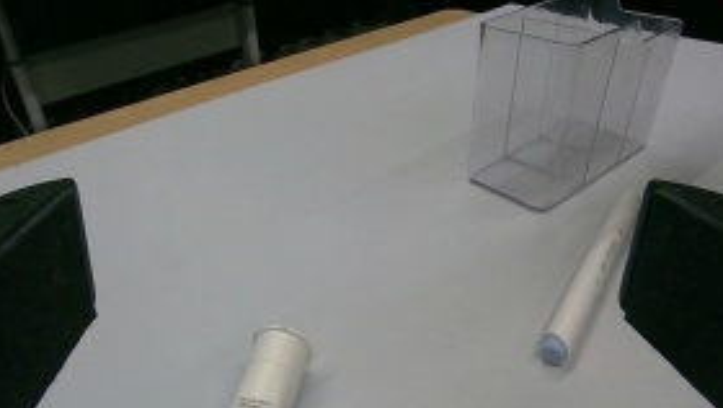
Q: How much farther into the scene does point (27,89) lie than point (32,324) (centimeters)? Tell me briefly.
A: Point (27,89) is farther by 147.6 centimetres.
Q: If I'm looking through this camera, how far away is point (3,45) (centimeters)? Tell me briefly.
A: Roughly 159.3 centimetres from the viewpoint.
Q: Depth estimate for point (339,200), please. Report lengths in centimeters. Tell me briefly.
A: Close to 36.7 centimetres.
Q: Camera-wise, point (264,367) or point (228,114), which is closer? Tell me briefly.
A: Point (264,367) is closer.
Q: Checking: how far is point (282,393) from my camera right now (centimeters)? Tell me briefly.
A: It's about 21.5 centimetres away.
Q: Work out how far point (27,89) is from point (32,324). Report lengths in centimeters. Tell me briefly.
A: About 177.4 centimetres, straight-line.
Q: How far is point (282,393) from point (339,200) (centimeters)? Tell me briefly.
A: About 17.1 centimetres.
